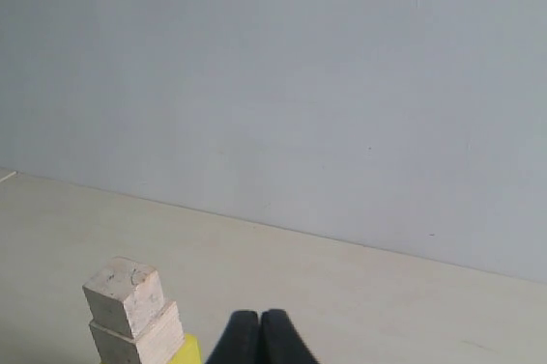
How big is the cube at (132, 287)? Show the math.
Real size: about 6.3 cm
Opposite edges: (97, 323), (153, 267)
Size in the image = sqrt((153 - 97)^2 + (323 - 267)^2) = 79 px
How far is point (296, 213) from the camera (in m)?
0.761
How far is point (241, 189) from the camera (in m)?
0.785
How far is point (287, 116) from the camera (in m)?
0.671
